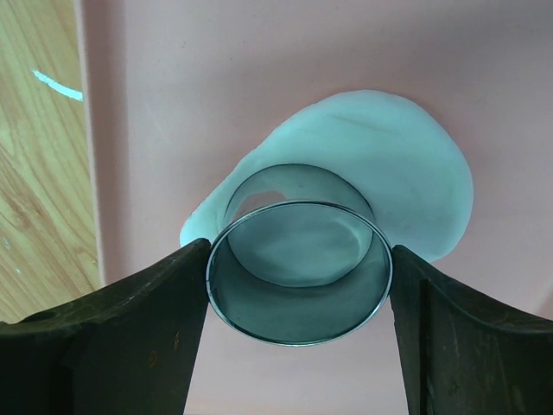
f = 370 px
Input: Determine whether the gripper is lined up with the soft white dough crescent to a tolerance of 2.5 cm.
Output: No
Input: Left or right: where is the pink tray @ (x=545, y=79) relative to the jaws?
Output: Right
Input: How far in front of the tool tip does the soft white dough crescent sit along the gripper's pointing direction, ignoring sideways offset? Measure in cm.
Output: Roughly 3.0 cm
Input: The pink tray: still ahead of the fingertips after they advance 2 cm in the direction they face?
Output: Yes
